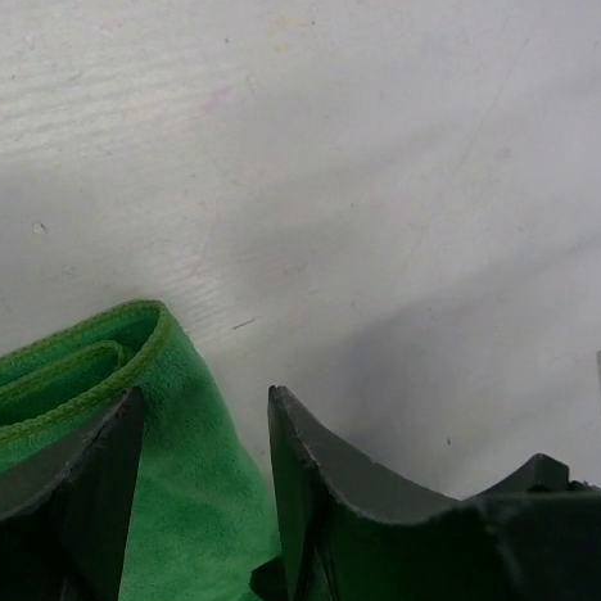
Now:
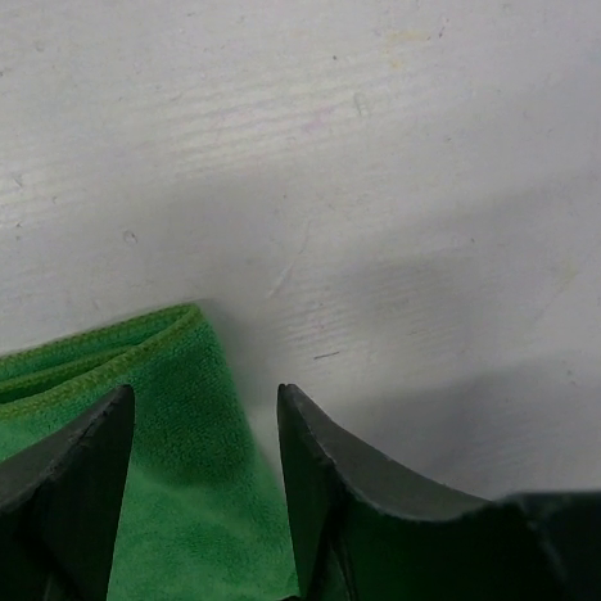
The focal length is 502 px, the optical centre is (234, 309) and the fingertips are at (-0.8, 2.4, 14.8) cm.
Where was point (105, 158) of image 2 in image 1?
[3, 143]
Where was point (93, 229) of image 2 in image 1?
out of view
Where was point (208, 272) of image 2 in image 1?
[126, 257]
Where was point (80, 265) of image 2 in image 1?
out of view
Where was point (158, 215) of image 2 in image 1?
[68, 202]
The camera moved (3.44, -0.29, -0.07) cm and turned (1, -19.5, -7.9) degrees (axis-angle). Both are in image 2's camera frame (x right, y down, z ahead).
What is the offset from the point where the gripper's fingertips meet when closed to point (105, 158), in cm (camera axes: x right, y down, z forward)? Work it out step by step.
Match in image 1: (3, 143)
Lens distortion: small
With the camera's turn undone = (3, 143) rotated by (-1, 19.5, 7.9) degrees = (210, 149)
Shift in x = 210 - 105 = 105 px
Pixels from centre = 210 - 234 = -24 px
Depth = (focal length · move right - pixels from centre · move ahead) / shift = (502 · 3.44 - (-24) · (-0.07)) / 105 = (1726.88 - 1.68) / 105 = 1725.2 / 105 = 16.4 cm
Right of the camera = (x - centre x) · depth / focal length = (105 - 234) · 16.4 / 502 = -4.2 cm
Down from the camera = (y - centre y) · depth / focal length = (158 - 309) · 16.4 / 502 = -4.9 cm
Offset = (right, down, depth) - fingertips = (-4.2, -4.9, 16.4) - (-0.8, 2.4, 14.8) = (-3.4, -7.3, 1.6) cm
Is that point where the fingertips would close? no
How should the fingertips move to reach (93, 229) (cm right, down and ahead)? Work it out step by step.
Match in image 1: out of view, so can't triangulate
Depth by eye ≈ 17.3 cm
Right of the camera = (x - centre x) · depth / focal length = (93 - 234) · 17.3 / 502 = -4.9 cm
Down from the camera = (y - centre y) · depth / focal length = (229 - 309) · 17.3 / 502 = -2.8 cm
Offset = (right, down, depth) - fingertips = (-4.9, -2.8, 17.3) - (-0.8, 2.4, 14.8) = (-4.1, -5.2, 2.5) cm
Is that point where the fingertips would close? no
